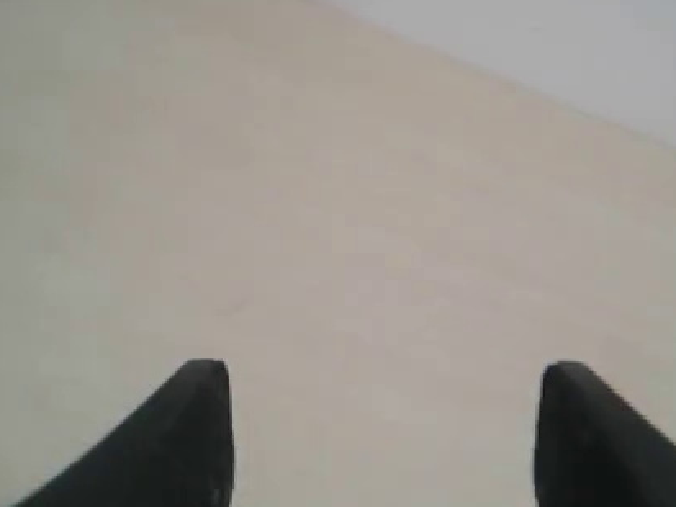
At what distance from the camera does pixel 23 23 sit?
323mm

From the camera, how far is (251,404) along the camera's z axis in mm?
270

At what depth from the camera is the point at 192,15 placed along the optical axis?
13.63 inches

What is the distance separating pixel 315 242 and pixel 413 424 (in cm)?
7.6

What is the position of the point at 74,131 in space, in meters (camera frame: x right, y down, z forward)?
(-0.098, -0.046, 0.305)

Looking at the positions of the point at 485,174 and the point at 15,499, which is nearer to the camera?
the point at 15,499

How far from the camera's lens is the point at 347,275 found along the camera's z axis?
11.88 inches

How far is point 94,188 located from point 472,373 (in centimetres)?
15.2

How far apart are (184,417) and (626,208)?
0.293 metres

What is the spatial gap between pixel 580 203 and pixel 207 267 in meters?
0.163

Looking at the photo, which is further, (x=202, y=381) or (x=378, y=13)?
(x=378, y=13)

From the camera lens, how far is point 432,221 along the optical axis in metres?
0.323

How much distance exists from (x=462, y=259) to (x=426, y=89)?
86mm

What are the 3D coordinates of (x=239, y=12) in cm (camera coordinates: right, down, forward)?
(-4.3, -10.7, 35.4)

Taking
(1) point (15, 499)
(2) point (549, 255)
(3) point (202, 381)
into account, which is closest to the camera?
(3) point (202, 381)

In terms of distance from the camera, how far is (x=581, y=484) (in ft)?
0.324

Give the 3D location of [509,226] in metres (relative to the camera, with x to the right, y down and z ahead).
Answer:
(0.071, -0.011, 0.330)

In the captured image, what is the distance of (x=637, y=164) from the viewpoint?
14.38 inches

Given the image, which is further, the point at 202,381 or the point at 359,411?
the point at 359,411

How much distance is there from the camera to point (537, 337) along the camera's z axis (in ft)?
1.008

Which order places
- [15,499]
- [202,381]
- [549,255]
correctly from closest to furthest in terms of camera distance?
[202,381]
[15,499]
[549,255]

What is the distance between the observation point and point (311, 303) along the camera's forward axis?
0.961 ft

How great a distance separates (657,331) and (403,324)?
0.107 metres
